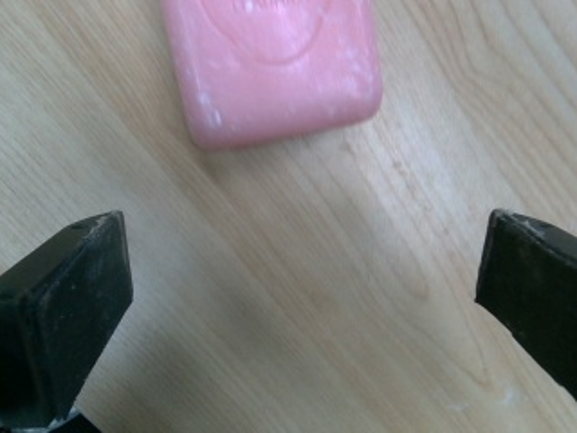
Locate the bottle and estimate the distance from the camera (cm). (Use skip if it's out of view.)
skip
The spot at (395,285) vs the bar at (273,64): how much deeper into the scene is the first? Tell me briefly. (Use skip if it's out of view.)
4.8 cm, approximately.
Which of the two, the spot at (417,341) or the spot at (550,336), is further from the camera? Answer in a sentence.
I'd go with the spot at (417,341).
